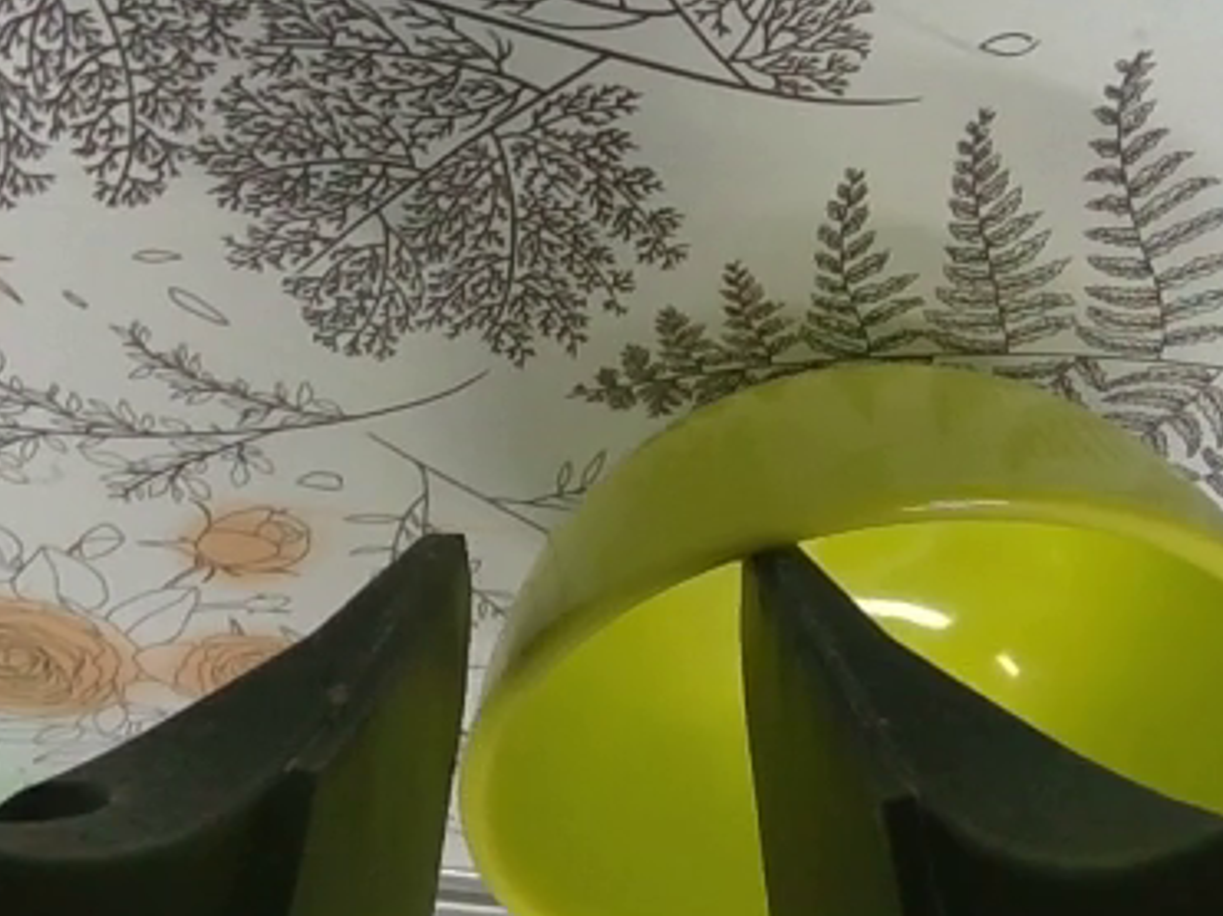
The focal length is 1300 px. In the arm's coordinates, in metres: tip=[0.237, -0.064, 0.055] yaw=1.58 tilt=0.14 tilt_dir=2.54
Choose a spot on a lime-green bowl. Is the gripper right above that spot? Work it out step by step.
Lime-green bowl: pixel (1175, 601)
Where the gripper would land: (602, 558)
Gap right in the image ~ 0.082 m
Gap up in the image ~ -0.030 m
Image right, in the arm's axes = (cos(yaw), sin(yaw)) = (cos(1.58), sin(1.58)) = (-0.009, 1.000)
Image up, in the arm's axes = (-sin(yaw), cos(yaw)) = (-1.000, -0.009)
Move = gap right * image right + gap up * image up = 0.082 * (-0.009, 1.000) + (-0.030) * (-1.000, -0.009) = (0.029, 0.082) m
Goal = tip + move = (0.237, -0.064) + (0.029, 0.082) = (0.266, 0.018) m
Distance to move = sqrt(0.029**2 + 0.082**2) = 0.087 m
Lined up (within 0.02 m)? 0.087 >= 0.02, so no
